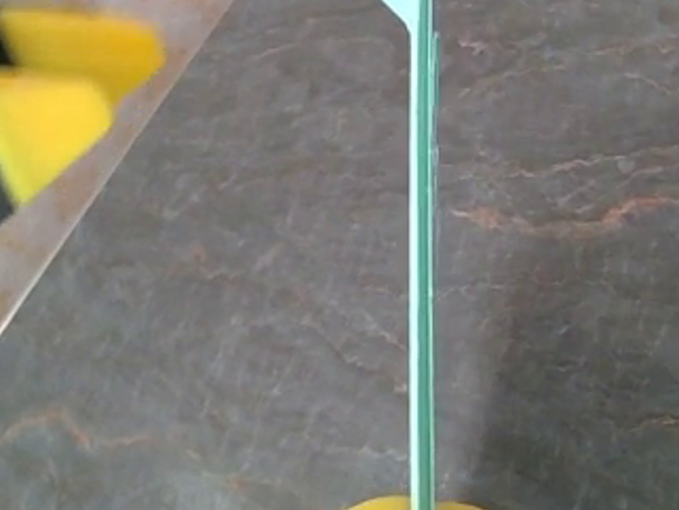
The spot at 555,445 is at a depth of 36.8cm.
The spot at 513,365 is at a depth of 40.0cm.
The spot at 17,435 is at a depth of 65.2cm.
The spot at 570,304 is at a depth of 39.3cm.
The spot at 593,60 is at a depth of 44.5cm.
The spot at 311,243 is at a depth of 53.1cm.
